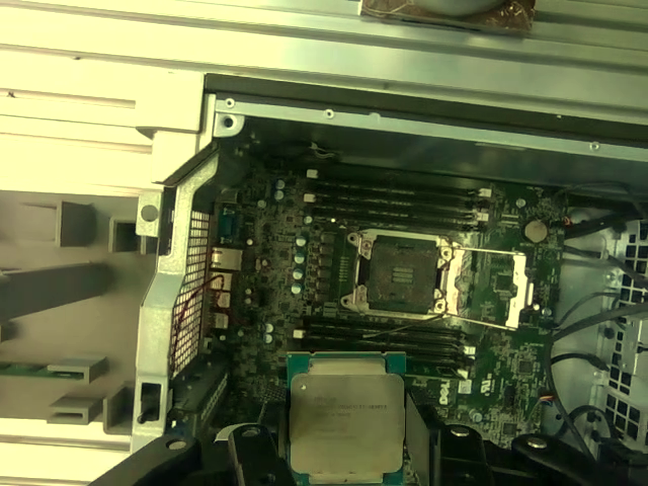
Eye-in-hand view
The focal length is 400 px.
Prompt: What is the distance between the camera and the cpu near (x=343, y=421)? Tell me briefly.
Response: About 0.150 metres from the camera.

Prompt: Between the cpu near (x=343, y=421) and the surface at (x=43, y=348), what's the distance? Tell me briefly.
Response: Looks like 0.339 metres.

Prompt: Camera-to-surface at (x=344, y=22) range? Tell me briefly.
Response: Approximately 0.371 metres.

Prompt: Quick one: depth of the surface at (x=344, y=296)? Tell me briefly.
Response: Around 0.355 metres.

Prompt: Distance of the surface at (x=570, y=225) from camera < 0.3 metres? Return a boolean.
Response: false

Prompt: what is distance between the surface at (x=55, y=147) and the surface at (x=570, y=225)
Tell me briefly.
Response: Roughly 0.483 metres in a straight line.

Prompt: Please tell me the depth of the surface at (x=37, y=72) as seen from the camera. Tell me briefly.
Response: The surface at (x=37, y=72) sits about 0.362 metres away.

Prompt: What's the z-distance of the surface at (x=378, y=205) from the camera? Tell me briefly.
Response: It's about 0.353 metres away.

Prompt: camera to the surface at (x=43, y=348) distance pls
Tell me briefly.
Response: Roughly 0.362 metres.

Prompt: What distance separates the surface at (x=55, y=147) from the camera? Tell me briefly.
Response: The camera is 0.364 metres from the surface at (x=55, y=147).

